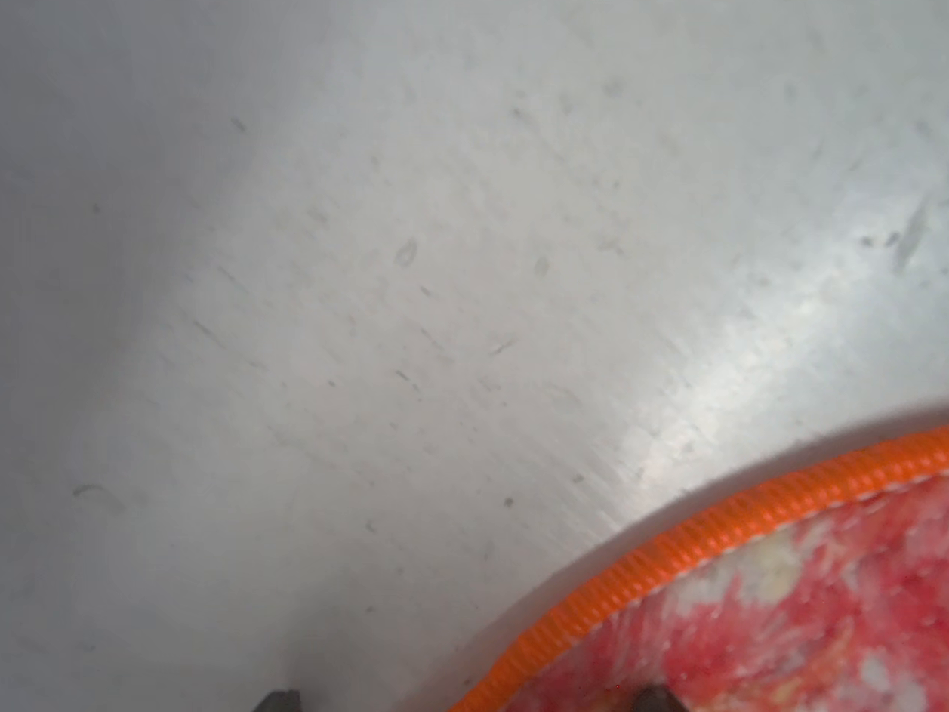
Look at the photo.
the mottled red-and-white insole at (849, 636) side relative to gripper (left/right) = Right
